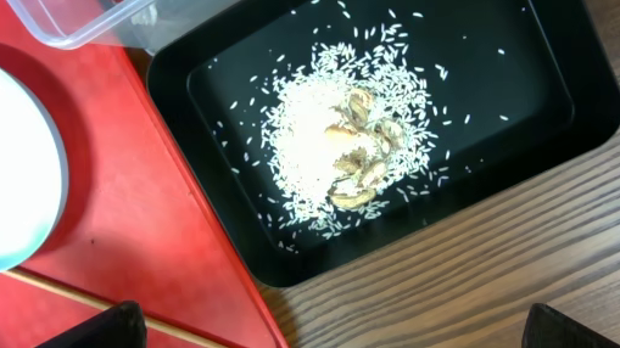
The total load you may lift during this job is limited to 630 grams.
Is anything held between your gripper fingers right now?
No, my gripper fingers are apart with nothing held between them.
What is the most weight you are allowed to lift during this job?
I am allowed to lift at most 630 grams.
Say which is nearer to the lens: point (x=112, y=206) or the black tray @ (x=532, y=68). Tell me briefly.
Looks like the black tray @ (x=532, y=68).
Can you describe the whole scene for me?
A black tray sits on a wood-grain surface, with a pile of white grains and some tan, shell-like pieces in it. To the left is a red tray with a white round dish and a thin wooden stick, and part of a clear plastic container shows at the top. The tips of two dark gripper fingers show at the bottom edge.
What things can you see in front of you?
Black tray, white grains, tan shell-like pieces, red tray, white round dish, clear plastic container, thin wooden stick, wooden surface
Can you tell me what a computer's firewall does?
A firewall monitors network traffic and blocks connections that its rules don't allow.
